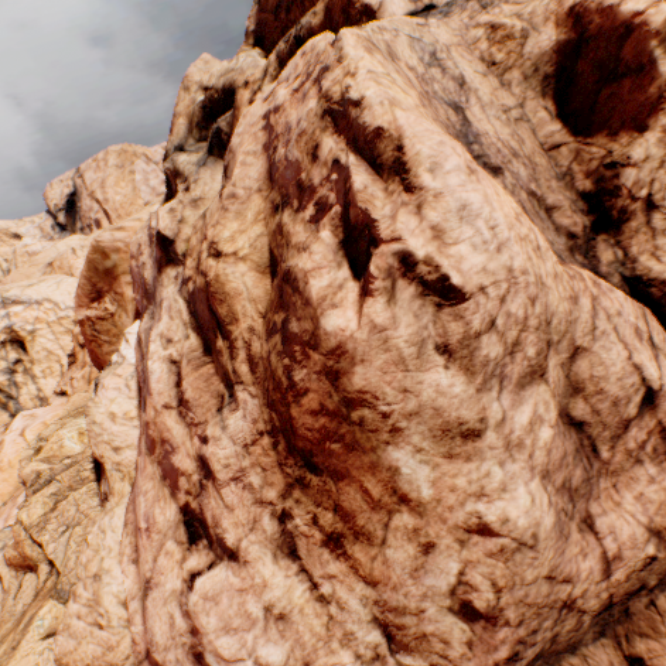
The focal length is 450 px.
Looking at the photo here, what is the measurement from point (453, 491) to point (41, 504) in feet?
27.4

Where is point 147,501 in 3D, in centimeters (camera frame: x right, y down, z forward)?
(-207, 189, 496)

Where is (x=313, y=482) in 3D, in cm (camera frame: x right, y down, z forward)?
(-16, 120, 350)

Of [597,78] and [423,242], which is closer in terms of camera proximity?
[423,242]

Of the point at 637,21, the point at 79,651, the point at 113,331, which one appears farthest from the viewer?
the point at 113,331

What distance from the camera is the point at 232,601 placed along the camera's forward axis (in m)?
3.75

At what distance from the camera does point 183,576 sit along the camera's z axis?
4.17 meters

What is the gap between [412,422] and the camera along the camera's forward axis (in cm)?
297

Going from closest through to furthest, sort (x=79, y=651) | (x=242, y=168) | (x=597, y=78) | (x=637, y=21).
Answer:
(x=637, y=21), (x=597, y=78), (x=242, y=168), (x=79, y=651)

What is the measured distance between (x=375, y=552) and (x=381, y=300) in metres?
1.92

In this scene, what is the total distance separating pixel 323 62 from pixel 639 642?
523 centimetres

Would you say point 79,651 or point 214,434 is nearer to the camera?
point 214,434

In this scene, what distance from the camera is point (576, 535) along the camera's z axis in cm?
315

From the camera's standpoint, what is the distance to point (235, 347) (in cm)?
431

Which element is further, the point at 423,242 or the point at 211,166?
the point at 211,166

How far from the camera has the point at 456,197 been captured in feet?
9.64

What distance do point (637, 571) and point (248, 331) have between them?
371cm

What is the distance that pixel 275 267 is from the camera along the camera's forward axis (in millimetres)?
4289

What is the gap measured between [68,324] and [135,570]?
42.9 meters

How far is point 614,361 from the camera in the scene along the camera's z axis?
10.7 ft

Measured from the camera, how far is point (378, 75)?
3.53 m

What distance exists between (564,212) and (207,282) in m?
3.40

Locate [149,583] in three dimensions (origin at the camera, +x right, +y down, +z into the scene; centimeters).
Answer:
(-188, 257, 447)
